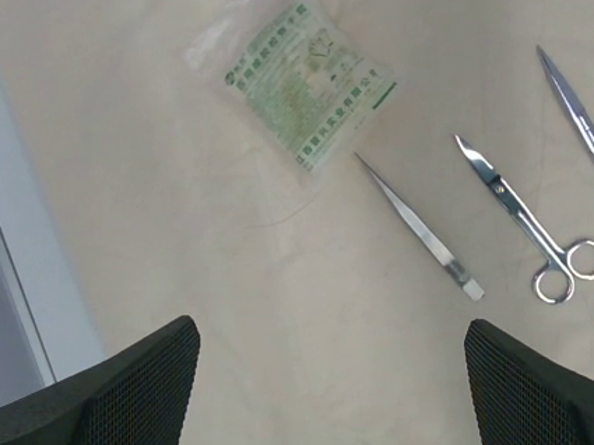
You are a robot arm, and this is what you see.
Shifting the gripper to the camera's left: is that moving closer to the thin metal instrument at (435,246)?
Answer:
no
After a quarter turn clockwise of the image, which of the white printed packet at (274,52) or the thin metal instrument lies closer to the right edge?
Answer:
the white printed packet
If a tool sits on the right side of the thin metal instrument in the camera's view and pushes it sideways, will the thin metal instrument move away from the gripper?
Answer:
no
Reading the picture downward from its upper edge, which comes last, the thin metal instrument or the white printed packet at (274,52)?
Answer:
the thin metal instrument
